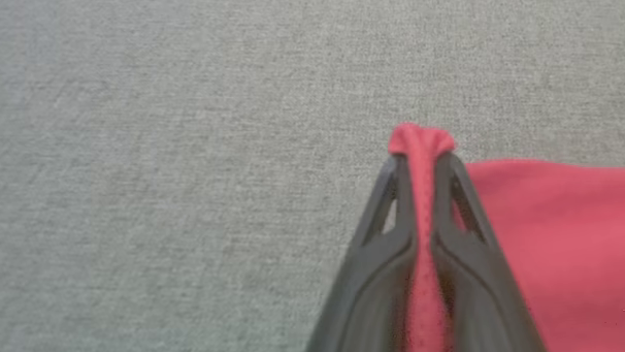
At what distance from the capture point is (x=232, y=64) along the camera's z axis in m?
0.193

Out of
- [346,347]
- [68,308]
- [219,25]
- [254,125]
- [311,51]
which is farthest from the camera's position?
[219,25]

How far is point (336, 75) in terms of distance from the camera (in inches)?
7.05

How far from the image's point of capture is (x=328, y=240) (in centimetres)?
13.5

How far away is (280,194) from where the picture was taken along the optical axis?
0.147 meters

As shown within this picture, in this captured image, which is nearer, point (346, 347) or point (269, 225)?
point (346, 347)

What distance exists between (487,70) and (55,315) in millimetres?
143

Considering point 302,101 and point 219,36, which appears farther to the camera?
point 219,36

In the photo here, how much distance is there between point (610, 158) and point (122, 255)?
0.136 m

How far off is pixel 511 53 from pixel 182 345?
140 mm

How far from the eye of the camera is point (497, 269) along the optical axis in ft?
0.243

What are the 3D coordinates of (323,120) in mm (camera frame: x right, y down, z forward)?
(4, -18, 165)

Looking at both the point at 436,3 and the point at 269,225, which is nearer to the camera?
the point at 269,225

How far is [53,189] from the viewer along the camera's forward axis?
16.3 cm

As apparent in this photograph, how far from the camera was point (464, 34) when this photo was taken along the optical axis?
0.187 metres

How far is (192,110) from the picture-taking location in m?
0.177

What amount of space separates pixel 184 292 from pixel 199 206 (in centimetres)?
2.5

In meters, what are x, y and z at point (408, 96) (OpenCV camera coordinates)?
(0.032, -0.026, 0.166)

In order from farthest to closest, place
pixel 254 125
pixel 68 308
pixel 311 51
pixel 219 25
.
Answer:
pixel 219 25, pixel 311 51, pixel 254 125, pixel 68 308

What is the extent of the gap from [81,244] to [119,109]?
2.11 inches

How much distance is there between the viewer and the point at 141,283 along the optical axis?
137 mm

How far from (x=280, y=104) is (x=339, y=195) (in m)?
0.045

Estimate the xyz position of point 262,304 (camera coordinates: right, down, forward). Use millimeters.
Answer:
(-11, 30, 127)
